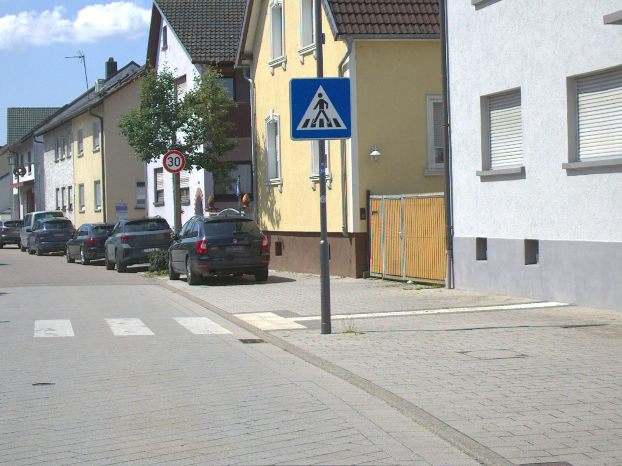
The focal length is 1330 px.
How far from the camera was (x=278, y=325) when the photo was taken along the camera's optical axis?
18105 millimetres

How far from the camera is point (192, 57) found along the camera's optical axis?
44549 millimetres

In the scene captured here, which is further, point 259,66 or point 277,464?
point 259,66

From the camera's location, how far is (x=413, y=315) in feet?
61.7

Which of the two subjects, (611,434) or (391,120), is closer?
(611,434)

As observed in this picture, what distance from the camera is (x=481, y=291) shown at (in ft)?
75.9

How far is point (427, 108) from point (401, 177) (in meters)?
1.59

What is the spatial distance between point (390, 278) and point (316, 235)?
13.2ft

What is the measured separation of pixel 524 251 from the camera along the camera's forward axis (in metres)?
21.2

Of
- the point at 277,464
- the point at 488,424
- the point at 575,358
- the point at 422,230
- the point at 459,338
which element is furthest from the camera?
the point at 422,230

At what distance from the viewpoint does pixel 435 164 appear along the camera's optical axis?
2873 cm

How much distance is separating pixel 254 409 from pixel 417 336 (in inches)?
238

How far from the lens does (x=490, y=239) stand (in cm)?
2281

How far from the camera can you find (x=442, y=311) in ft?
63.1

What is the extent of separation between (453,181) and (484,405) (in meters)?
18.9

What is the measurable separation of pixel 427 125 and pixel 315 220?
4.34 meters

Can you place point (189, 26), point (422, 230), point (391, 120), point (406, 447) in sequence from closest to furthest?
1. point (406, 447)
2. point (422, 230)
3. point (391, 120)
4. point (189, 26)

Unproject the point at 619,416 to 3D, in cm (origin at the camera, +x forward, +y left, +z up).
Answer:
(944, -219, -129)

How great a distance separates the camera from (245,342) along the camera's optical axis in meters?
15.8

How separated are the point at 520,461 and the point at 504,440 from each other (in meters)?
0.67

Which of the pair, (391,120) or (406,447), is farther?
(391,120)

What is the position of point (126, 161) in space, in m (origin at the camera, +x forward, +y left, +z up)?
(59.33, 8.24, 3.16)

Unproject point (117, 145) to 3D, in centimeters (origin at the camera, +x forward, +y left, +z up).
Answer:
(5924, 860, 390)
